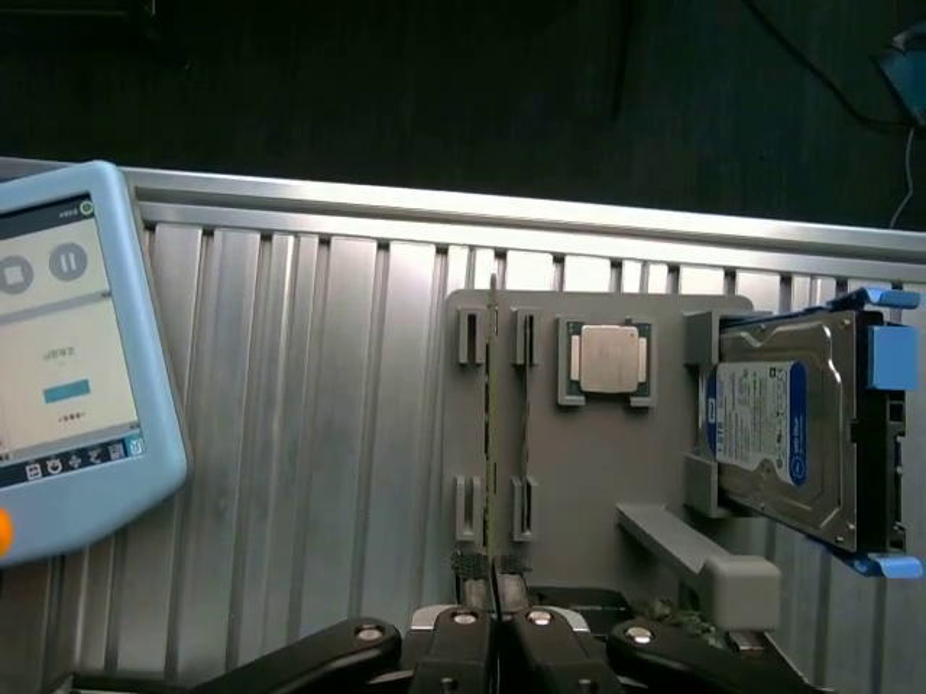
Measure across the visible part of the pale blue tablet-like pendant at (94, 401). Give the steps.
Real size ~ 22.7 cm
Edges: (94, 162), (94, 541)
Size in the image = 541 - 162 = 379 px
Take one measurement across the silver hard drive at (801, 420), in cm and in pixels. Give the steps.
Real size ~ 10.2 cm
Edges: (801, 315), (801, 531)
Size in the image = 531 - 315 = 216 px
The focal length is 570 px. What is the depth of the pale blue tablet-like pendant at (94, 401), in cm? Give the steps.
Depth = focal length * real size / size in the image = 570 * 22.7 / 379 = 34.1 cm
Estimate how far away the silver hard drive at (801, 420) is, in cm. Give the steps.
Depth = focal length * real size / size in the image = 570 * 10.2 / 216 = 26.9 cm
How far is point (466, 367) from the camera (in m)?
0.38
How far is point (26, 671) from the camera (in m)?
0.37
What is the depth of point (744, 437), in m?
0.32
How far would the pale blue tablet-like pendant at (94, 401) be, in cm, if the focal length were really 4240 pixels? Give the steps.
Depth = focal length * real size / size in the image = 4240 * 22.7 / 379 = 254.0 cm
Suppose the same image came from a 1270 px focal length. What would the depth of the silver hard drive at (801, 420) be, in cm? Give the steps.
Depth = focal length * real size / size in the image = 1270 * 10.2 / 216 = 60.0 cm
